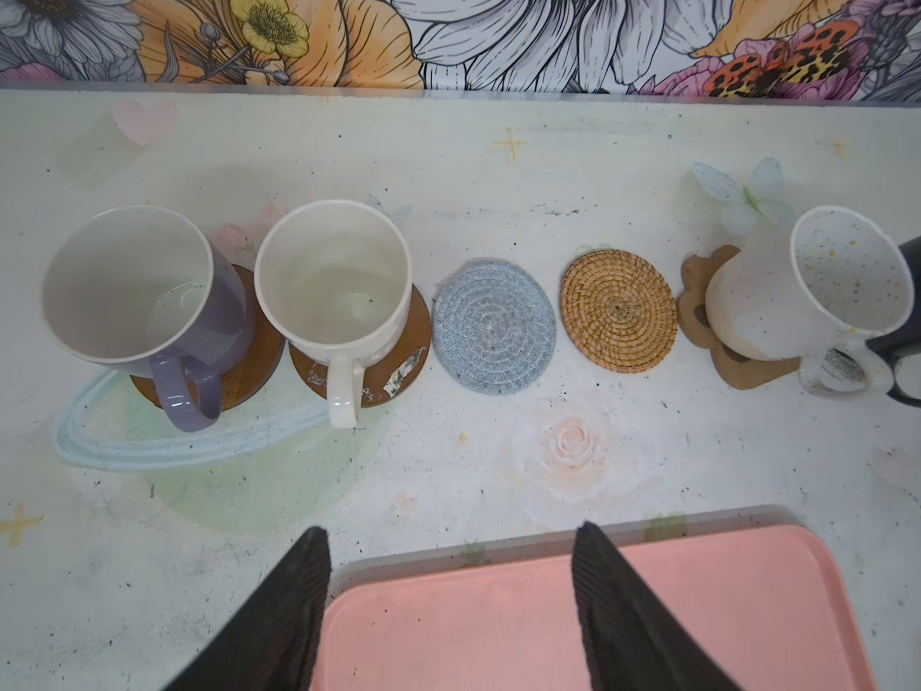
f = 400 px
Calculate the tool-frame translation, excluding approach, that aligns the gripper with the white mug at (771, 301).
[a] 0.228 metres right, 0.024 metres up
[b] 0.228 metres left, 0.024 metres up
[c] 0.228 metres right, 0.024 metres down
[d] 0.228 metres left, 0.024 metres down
c
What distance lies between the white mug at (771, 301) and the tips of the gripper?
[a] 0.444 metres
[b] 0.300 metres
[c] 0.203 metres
b
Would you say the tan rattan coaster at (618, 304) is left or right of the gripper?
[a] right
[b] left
a
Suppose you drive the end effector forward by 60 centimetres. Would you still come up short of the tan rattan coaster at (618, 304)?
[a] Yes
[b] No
b
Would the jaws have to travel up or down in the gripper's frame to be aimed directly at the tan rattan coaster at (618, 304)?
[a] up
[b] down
b
